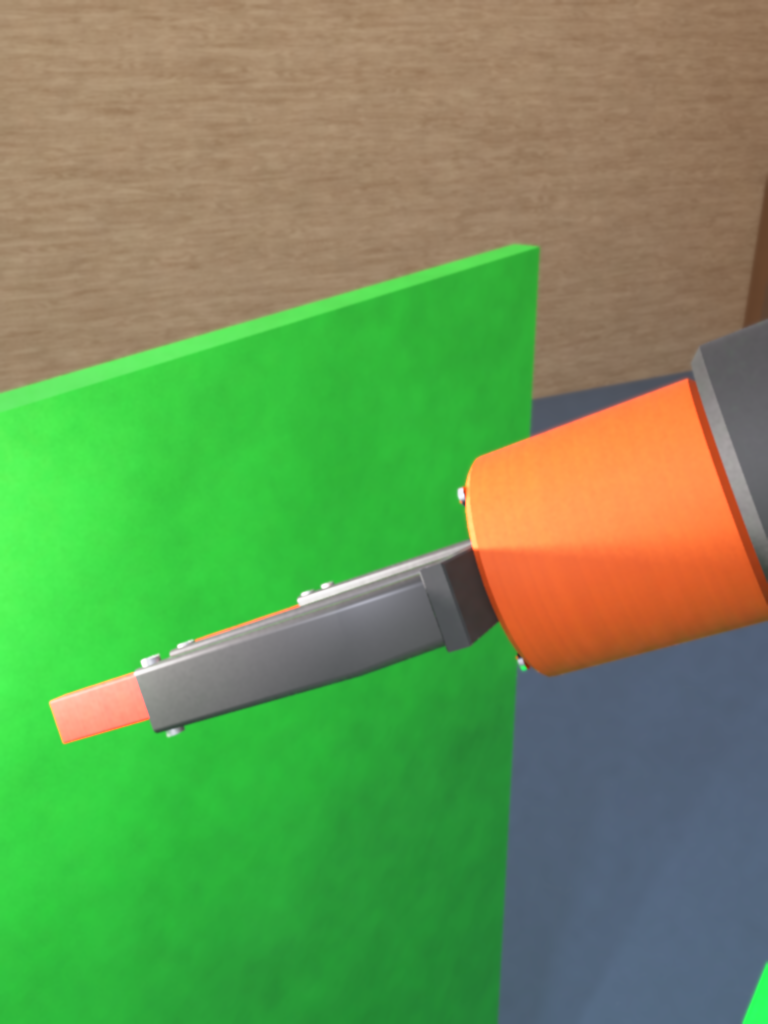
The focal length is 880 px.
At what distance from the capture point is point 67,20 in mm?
2568

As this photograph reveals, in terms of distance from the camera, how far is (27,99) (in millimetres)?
2604

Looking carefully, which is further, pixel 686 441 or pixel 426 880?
pixel 426 880

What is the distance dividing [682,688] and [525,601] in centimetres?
193.6

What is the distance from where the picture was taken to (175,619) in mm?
406

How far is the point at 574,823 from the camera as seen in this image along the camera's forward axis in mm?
1632

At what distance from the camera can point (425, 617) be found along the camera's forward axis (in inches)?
7.41

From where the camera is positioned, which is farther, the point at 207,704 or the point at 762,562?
the point at 207,704

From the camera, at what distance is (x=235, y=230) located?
3005 millimetres

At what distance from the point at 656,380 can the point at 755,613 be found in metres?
4.039

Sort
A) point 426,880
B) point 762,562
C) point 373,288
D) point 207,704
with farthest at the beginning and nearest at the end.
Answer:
point 426,880
point 373,288
point 207,704
point 762,562

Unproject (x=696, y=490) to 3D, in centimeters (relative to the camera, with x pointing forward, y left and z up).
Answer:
(18.3, -6.5, 0.4)

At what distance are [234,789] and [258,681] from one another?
0.301 metres

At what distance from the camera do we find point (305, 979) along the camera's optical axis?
0.589m

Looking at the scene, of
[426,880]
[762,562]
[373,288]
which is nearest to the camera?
[762,562]

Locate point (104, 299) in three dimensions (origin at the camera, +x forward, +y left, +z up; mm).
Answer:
(2915, 928, 706)

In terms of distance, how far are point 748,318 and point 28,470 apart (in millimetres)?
4314

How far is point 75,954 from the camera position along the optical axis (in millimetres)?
408

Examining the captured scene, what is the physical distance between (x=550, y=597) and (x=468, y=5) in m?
3.355

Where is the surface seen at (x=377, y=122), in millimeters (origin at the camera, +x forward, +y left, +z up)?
(3062, 23, 1359)

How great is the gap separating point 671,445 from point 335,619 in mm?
81

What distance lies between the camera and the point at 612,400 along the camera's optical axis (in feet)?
12.383
